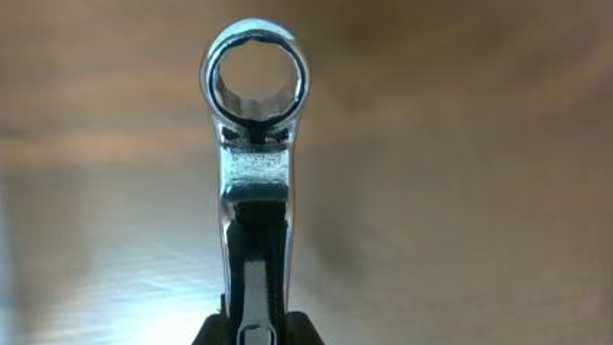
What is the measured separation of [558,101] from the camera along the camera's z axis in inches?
8.46

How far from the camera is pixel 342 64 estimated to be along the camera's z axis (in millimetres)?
210

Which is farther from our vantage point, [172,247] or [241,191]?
[172,247]

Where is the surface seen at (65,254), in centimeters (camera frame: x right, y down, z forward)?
(-11.7, 4.0, 21.4)

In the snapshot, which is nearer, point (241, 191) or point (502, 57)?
point (241, 191)

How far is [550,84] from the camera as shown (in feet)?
0.701

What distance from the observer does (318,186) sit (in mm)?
215

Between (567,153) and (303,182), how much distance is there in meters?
0.115

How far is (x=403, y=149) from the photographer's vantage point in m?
0.215

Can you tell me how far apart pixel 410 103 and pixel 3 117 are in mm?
189

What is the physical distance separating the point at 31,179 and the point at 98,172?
0.034 meters

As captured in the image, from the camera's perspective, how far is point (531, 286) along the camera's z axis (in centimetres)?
22.3

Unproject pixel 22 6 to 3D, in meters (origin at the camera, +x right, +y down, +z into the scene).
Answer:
(-0.131, -0.077, 0.202)

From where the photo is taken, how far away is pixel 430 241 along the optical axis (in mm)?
219

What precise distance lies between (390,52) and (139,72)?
0.369ft

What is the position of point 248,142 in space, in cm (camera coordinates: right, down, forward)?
(-1.0, -0.5, 7.7)

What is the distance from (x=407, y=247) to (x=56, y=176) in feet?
0.549

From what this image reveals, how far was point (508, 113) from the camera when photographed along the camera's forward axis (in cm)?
21.5

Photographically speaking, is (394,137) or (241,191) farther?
(394,137)

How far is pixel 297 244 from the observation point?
0.713ft

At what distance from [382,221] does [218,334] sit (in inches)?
5.73
